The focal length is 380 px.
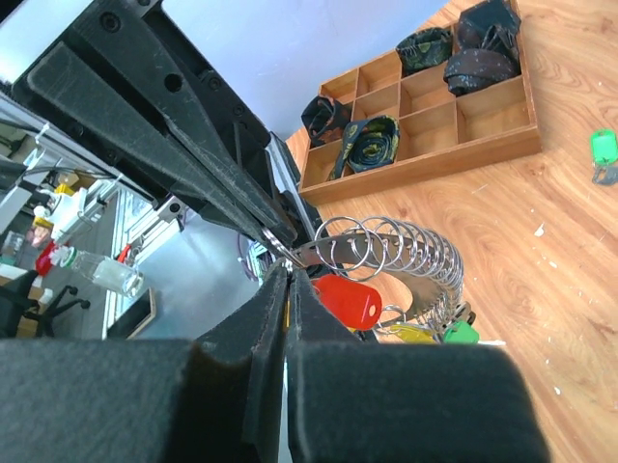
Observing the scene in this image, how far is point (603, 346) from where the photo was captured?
1.105 ft

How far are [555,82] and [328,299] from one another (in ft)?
1.65

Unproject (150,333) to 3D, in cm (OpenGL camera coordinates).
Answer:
(-32.1, -21.5, -76.9)

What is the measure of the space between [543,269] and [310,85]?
1.924 ft

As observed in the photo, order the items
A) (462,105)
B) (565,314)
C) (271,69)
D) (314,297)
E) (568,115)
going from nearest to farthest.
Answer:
(314,297) → (565,314) → (568,115) → (462,105) → (271,69)

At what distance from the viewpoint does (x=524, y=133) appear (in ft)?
1.43

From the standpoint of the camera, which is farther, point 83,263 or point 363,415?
point 83,263

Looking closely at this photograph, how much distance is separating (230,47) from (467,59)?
17.21 inches

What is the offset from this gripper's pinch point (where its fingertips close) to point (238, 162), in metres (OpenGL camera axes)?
(-0.023, 0.049, -0.018)

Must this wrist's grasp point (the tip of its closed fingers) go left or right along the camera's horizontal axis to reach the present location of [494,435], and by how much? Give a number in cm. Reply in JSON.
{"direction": "right", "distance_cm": 2.1}

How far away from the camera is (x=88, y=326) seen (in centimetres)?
274.9

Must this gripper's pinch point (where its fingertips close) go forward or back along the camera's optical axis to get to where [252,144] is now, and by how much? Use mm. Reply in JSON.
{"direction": "forward", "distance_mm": 51}

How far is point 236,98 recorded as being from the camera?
0.20 meters

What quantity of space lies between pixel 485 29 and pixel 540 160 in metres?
0.20

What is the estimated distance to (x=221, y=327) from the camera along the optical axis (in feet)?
0.29

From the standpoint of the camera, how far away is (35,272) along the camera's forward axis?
3.43m

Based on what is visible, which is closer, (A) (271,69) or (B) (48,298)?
(A) (271,69)

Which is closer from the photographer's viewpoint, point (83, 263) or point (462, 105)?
point (462, 105)

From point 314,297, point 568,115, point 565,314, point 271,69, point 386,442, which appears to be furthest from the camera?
point 271,69

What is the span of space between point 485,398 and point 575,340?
0.41m

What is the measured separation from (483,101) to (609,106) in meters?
0.14

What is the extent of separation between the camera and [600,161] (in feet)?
1.34

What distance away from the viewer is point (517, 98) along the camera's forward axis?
49.4cm

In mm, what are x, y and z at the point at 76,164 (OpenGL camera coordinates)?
(-462, 130, -749)

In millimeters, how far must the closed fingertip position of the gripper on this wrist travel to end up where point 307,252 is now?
17

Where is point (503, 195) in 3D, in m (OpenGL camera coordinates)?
(0.243, 0.042, -0.460)

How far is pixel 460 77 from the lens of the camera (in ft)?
1.59
